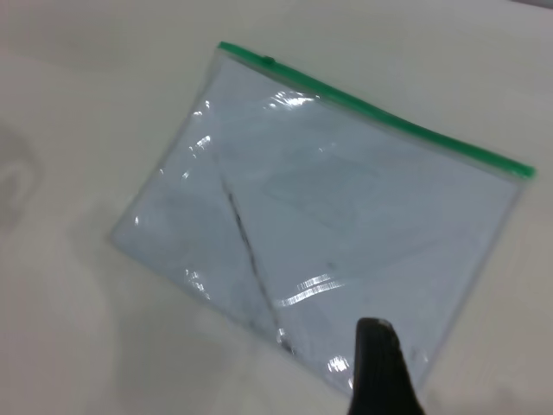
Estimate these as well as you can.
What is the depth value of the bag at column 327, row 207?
17.7 in
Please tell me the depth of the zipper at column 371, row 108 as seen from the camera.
18.3 in
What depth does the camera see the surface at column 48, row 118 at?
21.9 in
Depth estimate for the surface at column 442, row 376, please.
15.2 in
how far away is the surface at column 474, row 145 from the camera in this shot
17.1 in
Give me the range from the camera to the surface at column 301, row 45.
20.1 in
